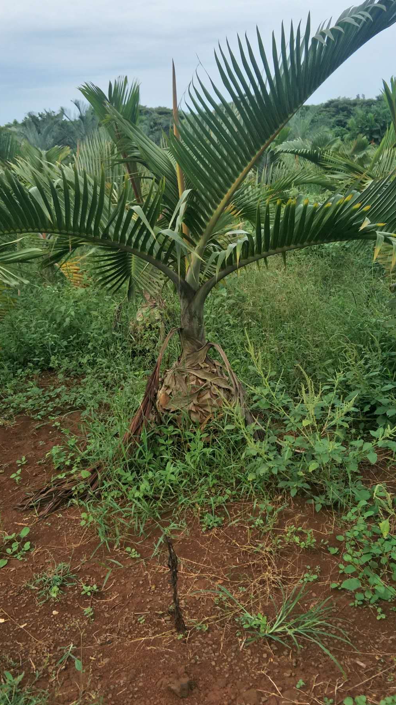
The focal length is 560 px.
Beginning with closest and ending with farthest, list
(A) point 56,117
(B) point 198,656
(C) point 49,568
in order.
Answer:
(B) point 198,656, (C) point 49,568, (A) point 56,117

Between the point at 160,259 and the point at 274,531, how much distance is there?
4.20ft

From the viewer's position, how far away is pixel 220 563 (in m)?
2.16

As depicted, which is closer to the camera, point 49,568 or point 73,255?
point 49,568

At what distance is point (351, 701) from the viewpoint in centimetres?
159

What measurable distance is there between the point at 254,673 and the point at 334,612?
14.4 inches

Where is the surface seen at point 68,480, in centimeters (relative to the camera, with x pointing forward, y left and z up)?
(272, 63, -62)

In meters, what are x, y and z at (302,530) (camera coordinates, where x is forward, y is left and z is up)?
(2.26, -0.42, -0.72)

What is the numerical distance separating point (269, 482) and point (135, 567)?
2.33 feet

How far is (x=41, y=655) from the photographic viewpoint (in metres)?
1.85

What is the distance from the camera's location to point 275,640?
1.83 meters

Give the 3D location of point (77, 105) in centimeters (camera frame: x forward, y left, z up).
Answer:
(1322, 285, 585)

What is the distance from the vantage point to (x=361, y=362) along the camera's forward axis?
306 cm

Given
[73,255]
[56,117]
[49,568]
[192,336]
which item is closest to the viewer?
[49,568]

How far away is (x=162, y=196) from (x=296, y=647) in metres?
2.04

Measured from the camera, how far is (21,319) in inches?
179

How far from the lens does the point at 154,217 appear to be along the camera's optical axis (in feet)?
8.06

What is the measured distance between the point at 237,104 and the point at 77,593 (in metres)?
2.07

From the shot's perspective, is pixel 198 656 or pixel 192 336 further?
pixel 192 336

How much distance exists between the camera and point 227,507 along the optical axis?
2.46m

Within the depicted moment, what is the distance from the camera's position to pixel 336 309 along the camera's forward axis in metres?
3.84

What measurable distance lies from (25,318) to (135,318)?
0.97 metres

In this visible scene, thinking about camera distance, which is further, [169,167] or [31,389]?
[31,389]
